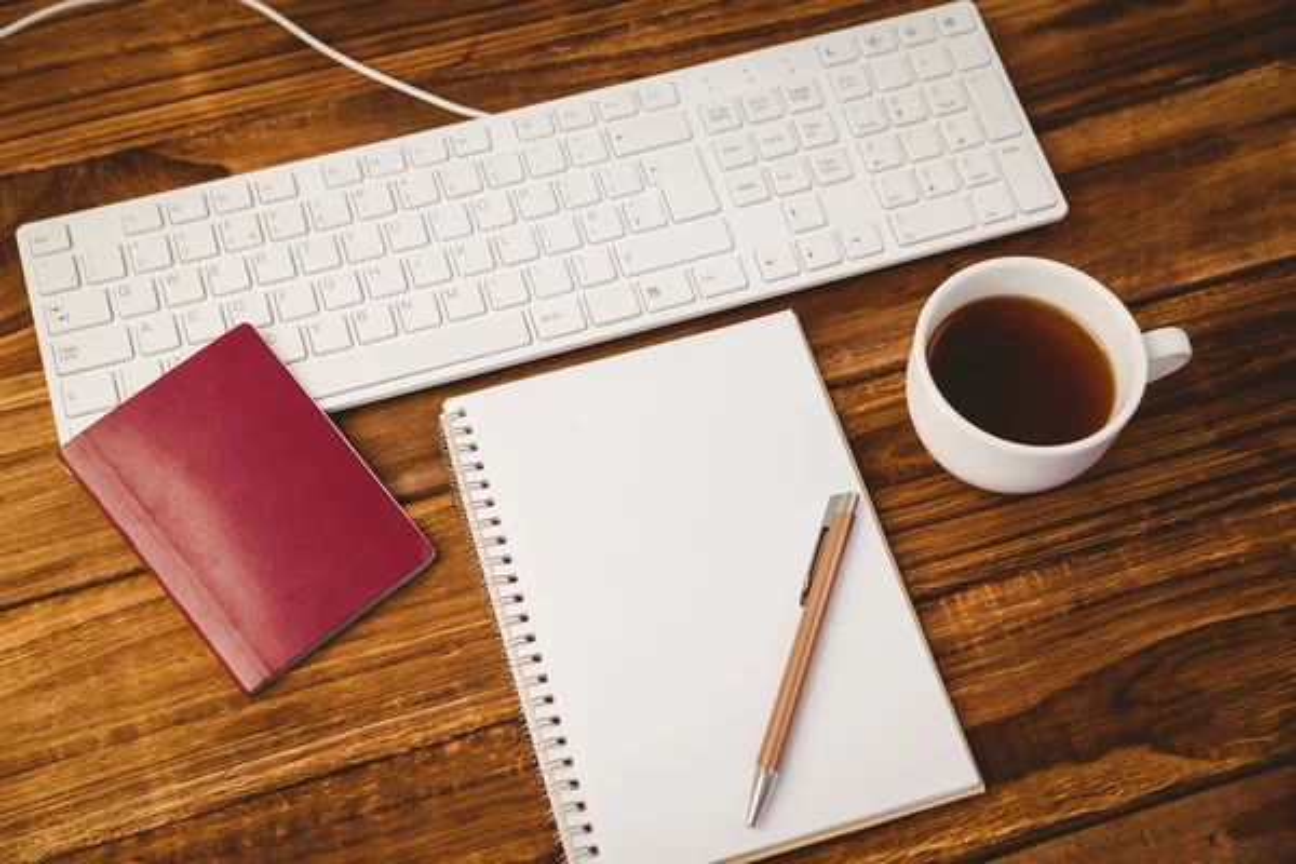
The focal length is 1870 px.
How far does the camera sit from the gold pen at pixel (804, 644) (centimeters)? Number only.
72.3
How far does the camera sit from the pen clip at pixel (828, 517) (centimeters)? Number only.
74.7
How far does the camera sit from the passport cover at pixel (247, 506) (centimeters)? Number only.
74.1
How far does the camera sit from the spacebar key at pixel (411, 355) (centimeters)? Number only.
76.7
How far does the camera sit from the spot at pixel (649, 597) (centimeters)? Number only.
73.6
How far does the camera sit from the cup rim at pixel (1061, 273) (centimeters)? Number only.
72.2
